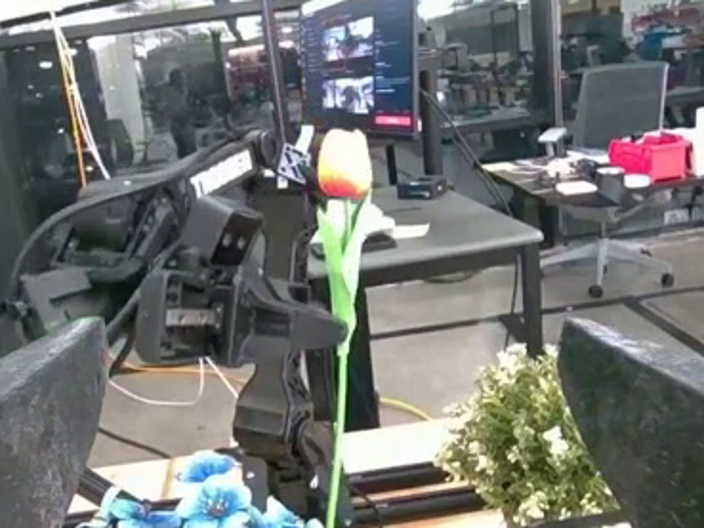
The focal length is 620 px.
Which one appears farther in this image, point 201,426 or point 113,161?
point 113,161

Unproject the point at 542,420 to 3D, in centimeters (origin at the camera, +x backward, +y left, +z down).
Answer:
(-53.8, -15.6, 12.9)

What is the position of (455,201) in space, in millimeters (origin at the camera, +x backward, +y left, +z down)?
(-1490, -238, -151)

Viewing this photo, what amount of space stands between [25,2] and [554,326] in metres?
3.13

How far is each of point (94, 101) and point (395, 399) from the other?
2.29m

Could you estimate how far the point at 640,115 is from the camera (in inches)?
127.12

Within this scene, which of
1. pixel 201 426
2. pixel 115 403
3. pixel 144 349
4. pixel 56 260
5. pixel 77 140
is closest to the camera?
pixel 144 349

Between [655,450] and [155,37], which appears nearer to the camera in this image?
[655,450]

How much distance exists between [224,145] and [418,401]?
6.844 feet

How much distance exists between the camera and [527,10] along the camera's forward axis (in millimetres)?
3452

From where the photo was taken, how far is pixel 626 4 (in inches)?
140.66

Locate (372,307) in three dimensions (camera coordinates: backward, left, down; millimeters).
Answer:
(-3447, -103, 237)

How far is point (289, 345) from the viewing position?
1.326ft

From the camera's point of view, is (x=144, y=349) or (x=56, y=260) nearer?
(x=144, y=349)

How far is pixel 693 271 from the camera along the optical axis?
11.424ft

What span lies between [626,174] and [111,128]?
2.59 meters

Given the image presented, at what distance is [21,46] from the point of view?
310.3 centimetres

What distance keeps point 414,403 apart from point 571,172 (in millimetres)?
1100

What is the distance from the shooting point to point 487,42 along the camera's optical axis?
3464 mm

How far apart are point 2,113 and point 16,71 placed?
241 millimetres

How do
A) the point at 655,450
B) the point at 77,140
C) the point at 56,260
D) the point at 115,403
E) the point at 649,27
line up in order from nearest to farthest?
the point at 655,450 < the point at 56,260 < the point at 115,403 < the point at 77,140 < the point at 649,27

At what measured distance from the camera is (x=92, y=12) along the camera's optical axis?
313.1 centimetres

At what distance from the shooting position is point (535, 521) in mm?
518
